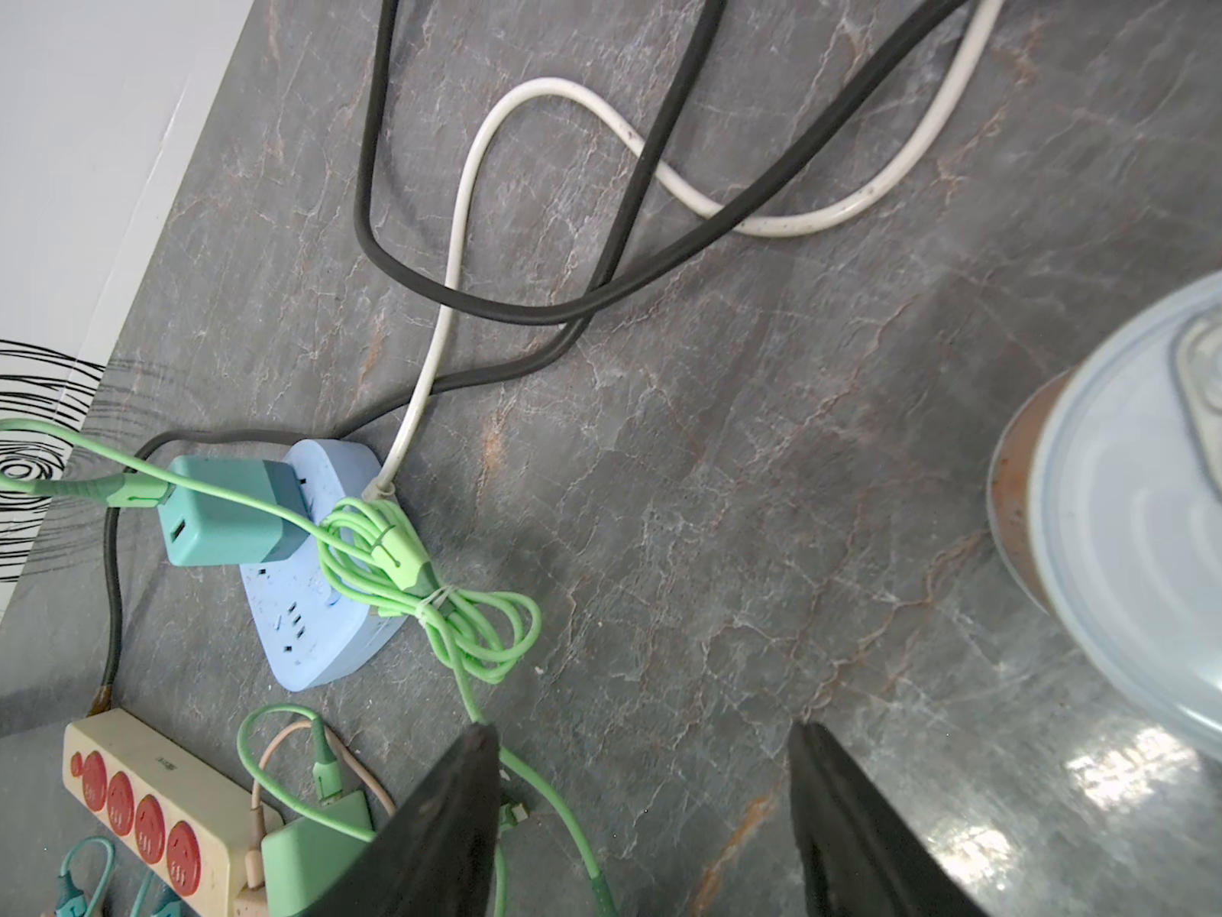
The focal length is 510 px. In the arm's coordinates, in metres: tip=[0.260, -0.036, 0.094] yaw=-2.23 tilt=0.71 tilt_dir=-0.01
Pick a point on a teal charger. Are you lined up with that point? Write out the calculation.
Teal charger: pixel (213, 529)
Going straight down, the gripper lands at: (767, 640)
Error right in the picture ~ -0.209 m
Error up in the picture ~ 0.031 m
Picture right, in the arm's axes = (cos(yaw), sin(yaw)) = (cos(-2.23), sin(-2.23)) = (-0.612, -0.790)
Picture up, in the arm's axes = (-sin(yaw), cos(yaw)) = (0.790, -0.612)
Move = error right * picture right + error up * picture up = -0.209 * (-0.612, -0.790) + 0.031 * (0.790, -0.612) = (0.152, 0.146) m
Goal = tip + move = (0.260, -0.036) + (0.152, 0.146) = (0.412, 0.110) m
Distance to move = sqrt(0.152**2 + 0.146**2) = 0.211 m
Lined up (within 0.02 m)? 0.211 >= 0.02, so no
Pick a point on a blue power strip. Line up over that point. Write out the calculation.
Blue power strip: pixel (320, 632)
Going straight down, the gripper lands at: (767, 640)
Error right in the picture ~ -0.203 m
Error up in the picture ~ -0.014 m
Picture right, in the arm's axes = (cos(yaw), sin(yaw)) = (cos(-2.23), sin(-2.23)) = (-0.612, -0.790)
Picture up, in the arm's axes = (-sin(yaw), cos(yaw)) = (0.790, -0.612)
Move = error right * picture right + error up * picture up = -0.203 * (-0.612, -0.790) + (-0.014) * (0.790, -0.612) = (0.113, 0.169) m
Goal = tip + move = (0.260, -0.036) + (0.113, 0.169) = (0.373, 0.133) m
Distance to move = sqrt(0.113**2 + 0.169**2) = 0.203 m
Lined up already (within 0.02 m)? 0.203 >= 0.02, so no
